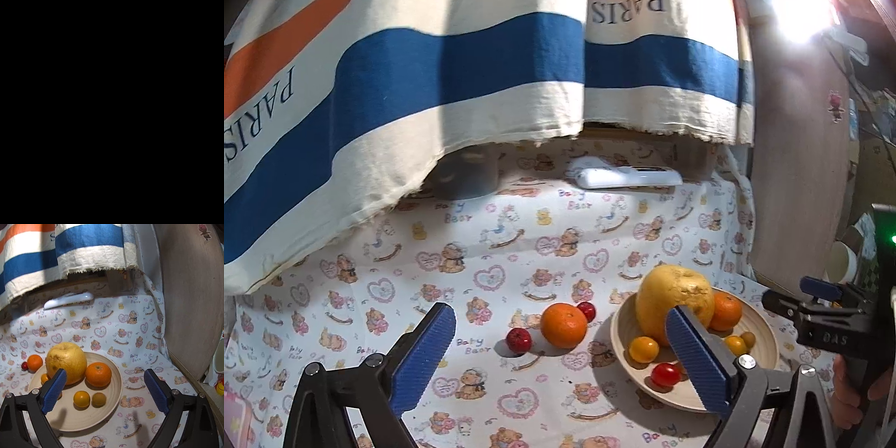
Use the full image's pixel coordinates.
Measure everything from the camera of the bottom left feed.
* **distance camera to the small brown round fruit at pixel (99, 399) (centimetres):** 15
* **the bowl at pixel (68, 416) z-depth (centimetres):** 13
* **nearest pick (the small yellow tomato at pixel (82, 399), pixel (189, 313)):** small yellow tomato at pixel (82, 399)
